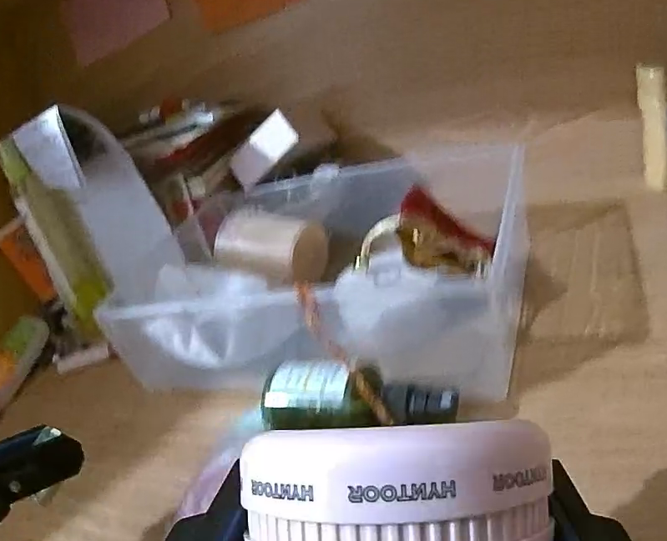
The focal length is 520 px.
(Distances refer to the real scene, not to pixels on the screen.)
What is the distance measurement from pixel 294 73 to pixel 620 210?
1.017 feet

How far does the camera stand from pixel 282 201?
1.342 feet

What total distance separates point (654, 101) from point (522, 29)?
0.123 m

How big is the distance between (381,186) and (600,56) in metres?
0.218

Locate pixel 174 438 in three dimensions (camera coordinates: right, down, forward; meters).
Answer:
(-0.102, 0.102, 0.301)

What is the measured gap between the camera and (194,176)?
43.1cm

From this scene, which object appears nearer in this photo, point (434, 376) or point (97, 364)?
point (434, 376)

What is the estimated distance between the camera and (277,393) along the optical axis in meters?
0.236

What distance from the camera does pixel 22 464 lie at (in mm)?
174

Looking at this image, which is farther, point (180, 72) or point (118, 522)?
point (180, 72)

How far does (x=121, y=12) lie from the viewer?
47.1 centimetres

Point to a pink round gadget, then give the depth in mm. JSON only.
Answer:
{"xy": [396, 523], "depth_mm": 69}

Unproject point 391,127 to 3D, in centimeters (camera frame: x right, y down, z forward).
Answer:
(5.0, -13.2, 46.1)

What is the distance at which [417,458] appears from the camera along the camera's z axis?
72 mm

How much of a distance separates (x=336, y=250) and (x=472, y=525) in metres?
0.351

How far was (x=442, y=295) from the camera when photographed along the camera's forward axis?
0.690ft

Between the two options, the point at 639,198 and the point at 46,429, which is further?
the point at 639,198

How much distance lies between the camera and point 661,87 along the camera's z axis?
0.306 m
